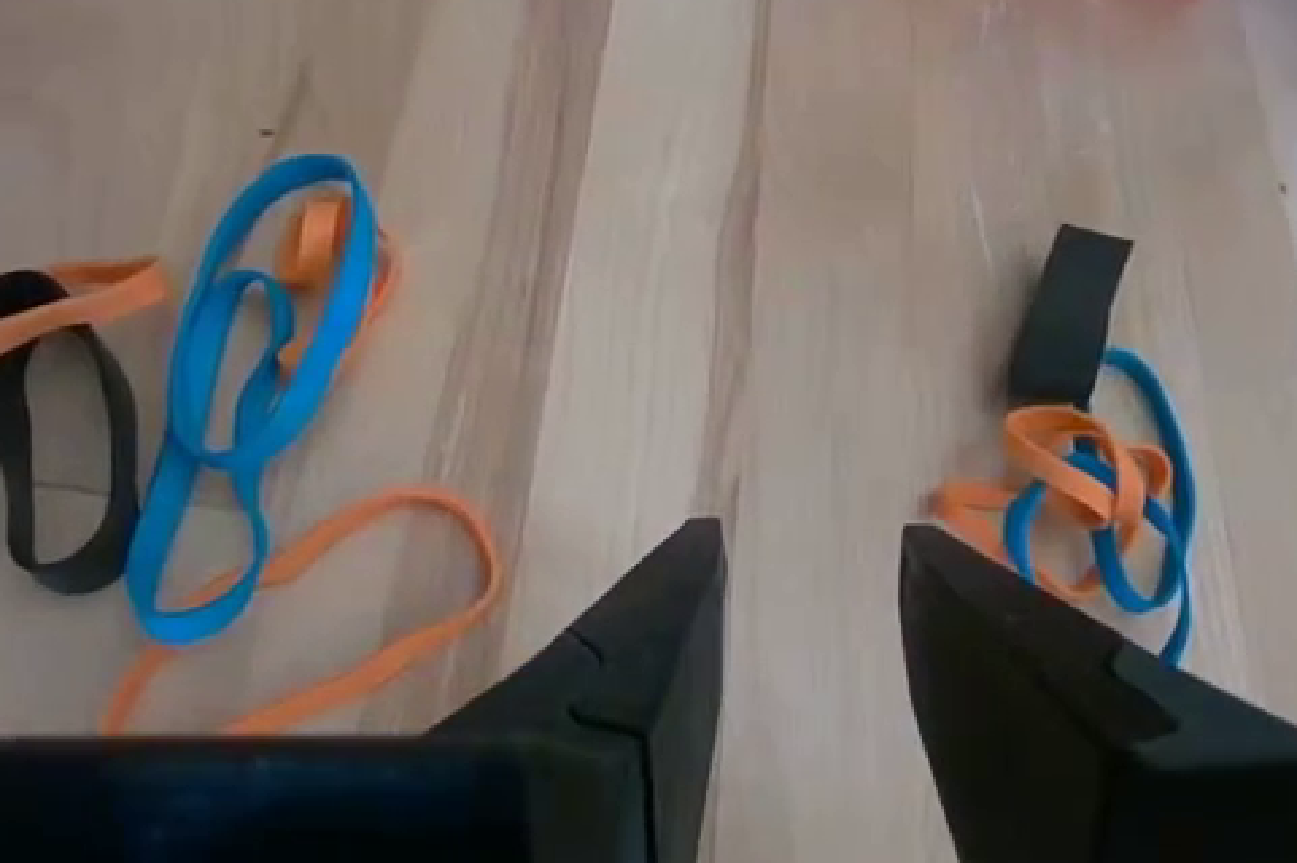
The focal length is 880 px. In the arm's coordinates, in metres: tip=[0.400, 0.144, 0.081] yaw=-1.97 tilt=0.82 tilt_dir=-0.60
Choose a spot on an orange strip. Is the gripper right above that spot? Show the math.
Orange strip: pixel (378, 670)
Spot straight below the gripper: (694, 661)
Error right in the image: about -0.063 m
Error up in the image: about -0.005 m
Image right, in the arm's axes = (cos(yaw), sin(yaw)) = (cos(-1.97), sin(-1.97)) = (-0.389, -0.921)
Image up, in the arm's axes = (-sin(yaw), cos(yaw)) = (0.921, -0.389)
Move = error right * image right + error up * image up = -0.063 * (-0.389, -0.921) + (-0.005) * (0.921, -0.389) = (0.020, 0.060) m
Target = tip + move = (0.400, 0.144) + (0.020, 0.060) = (0.420, 0.204) m
Distance to move = sqrt(0.020^2 + 0.060^2) = 0.063 m
Lined up (within 0.02 m)? 0.063 >= 0.02, so no
